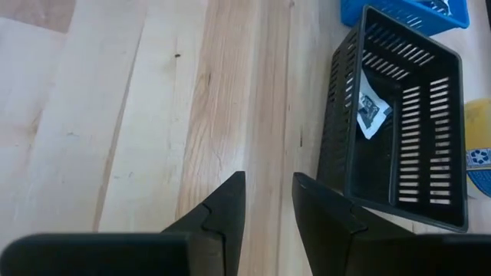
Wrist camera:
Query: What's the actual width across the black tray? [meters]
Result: about 0.110 meters
